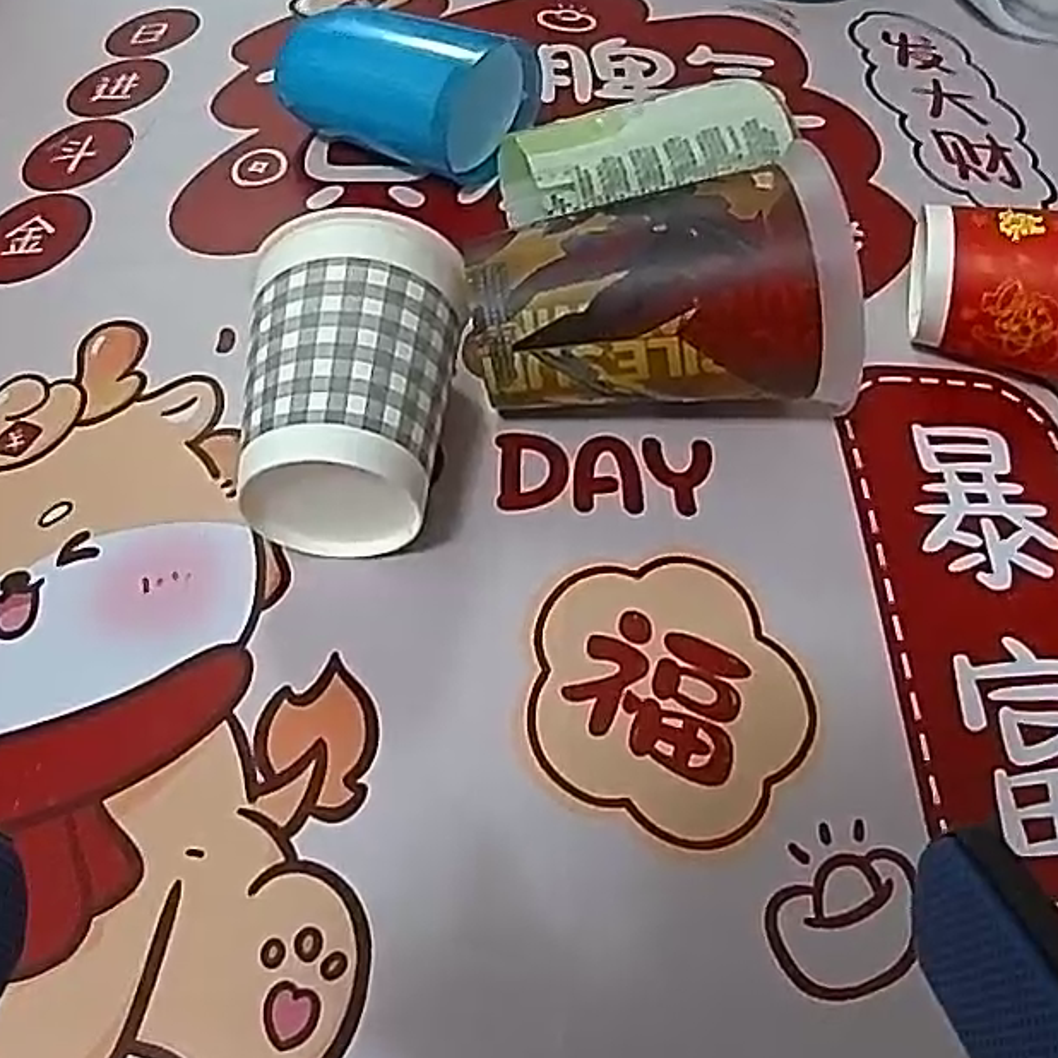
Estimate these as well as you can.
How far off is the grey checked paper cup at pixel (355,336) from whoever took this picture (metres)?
0.289m.
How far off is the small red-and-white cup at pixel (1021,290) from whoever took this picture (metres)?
0.324m.
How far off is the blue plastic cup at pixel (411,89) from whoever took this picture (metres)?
0.396m.
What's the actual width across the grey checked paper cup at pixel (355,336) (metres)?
0.057m.
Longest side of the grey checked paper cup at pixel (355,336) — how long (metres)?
0.103m.
